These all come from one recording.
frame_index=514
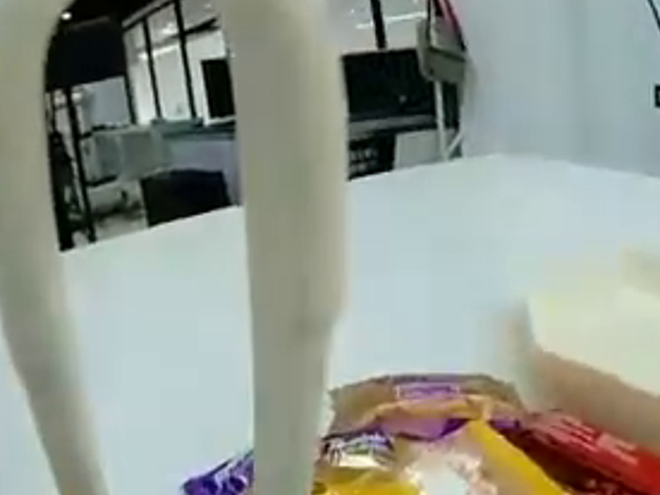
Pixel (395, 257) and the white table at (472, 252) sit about 6.9 centimetres from each other.
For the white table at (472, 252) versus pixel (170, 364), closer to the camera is pixel (170, 364).
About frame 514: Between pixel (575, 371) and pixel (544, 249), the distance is 26.8 centimetres.
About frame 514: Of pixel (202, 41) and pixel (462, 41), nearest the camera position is pixel (462, 41).
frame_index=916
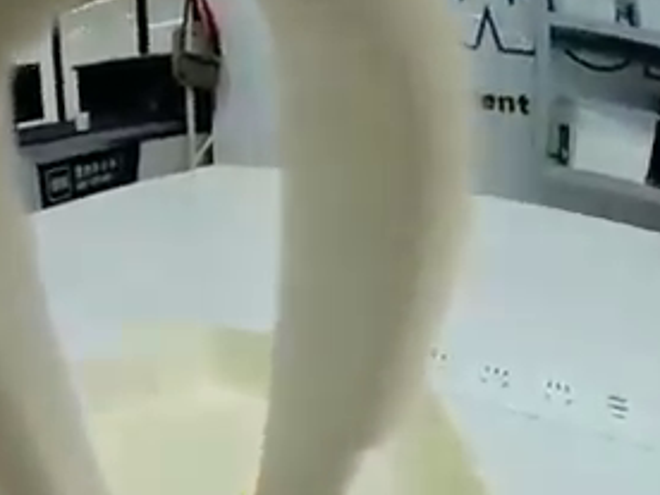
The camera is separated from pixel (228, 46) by 241.3 centimetres.
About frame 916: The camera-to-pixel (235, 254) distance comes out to 48.4 centimetres.
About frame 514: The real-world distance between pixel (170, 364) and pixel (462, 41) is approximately 264.2 centimetres.
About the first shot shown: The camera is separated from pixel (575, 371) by 18.8 centimetres.
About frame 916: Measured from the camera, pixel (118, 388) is 22.6 centimetres away.
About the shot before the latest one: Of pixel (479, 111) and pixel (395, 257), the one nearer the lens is pixel (395, 257).
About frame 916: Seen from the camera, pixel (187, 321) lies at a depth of 34.2 centimetres.
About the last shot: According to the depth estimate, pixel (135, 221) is 59.0 centimetres from the camera.
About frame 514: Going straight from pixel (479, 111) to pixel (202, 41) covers 299.2 centimetres.
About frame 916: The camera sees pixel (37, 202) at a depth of 179.9 centimetres.
